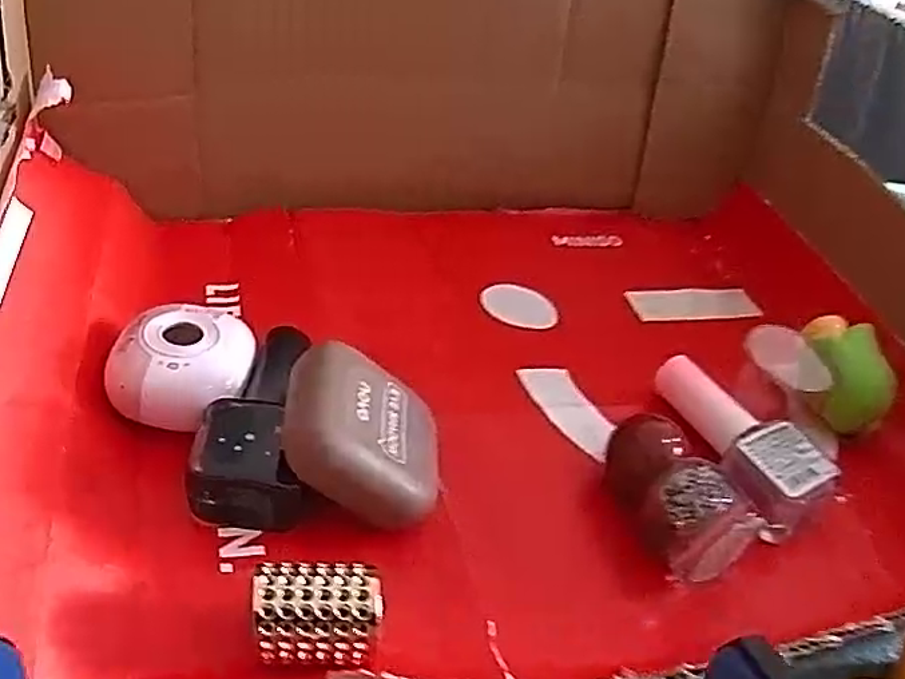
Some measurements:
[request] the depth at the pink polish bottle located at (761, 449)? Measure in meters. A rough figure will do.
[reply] 0.25
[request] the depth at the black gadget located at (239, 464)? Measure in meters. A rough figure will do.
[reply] 0.23
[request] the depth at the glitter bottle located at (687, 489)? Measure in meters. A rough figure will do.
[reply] 0.23
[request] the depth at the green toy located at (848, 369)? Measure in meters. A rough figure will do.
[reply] 0.27
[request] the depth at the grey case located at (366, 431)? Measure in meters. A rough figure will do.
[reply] 0.23
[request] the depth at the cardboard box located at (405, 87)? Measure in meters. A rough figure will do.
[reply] 0.34
